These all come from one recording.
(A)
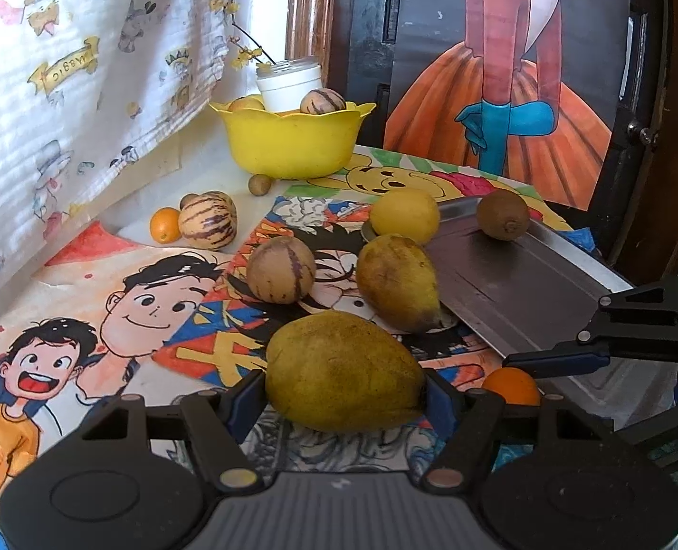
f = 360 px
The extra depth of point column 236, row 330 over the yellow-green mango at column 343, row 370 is 3.4 inches.
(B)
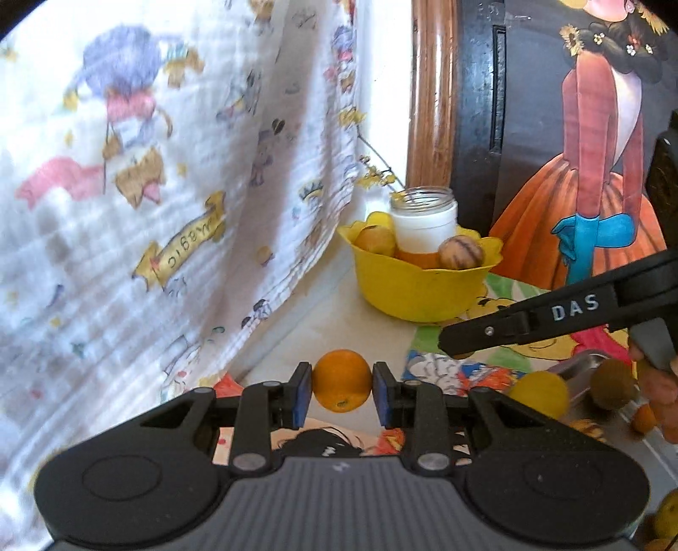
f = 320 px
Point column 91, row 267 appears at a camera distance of 3.8 inches.
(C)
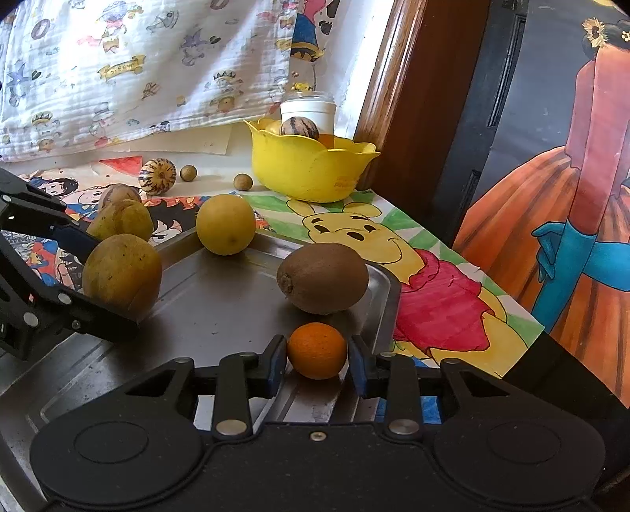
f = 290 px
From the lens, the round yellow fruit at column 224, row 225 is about 9.2 inches away.
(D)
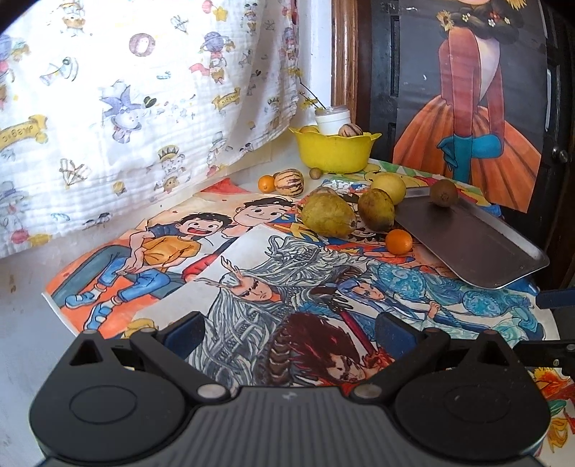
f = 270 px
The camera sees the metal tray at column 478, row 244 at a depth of 12.6 inches.
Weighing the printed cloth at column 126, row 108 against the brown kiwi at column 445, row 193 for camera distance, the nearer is the printed cloth.
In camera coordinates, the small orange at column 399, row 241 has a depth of 11.6 inches.
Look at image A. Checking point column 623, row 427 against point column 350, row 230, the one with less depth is point column 623, row 427.
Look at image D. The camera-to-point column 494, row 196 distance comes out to 30.2 inches.
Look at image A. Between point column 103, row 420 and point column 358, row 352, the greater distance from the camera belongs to point column 358, row 352.
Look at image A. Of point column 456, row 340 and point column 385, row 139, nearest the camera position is point column 456, row 340.
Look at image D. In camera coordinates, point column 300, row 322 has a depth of 7.8 inches.
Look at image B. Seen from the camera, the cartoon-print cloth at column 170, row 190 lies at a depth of 5.0 inches.
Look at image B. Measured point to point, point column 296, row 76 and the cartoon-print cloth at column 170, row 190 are 7.7 inches apart.
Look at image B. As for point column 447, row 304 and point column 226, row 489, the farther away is point column 447, row 304.
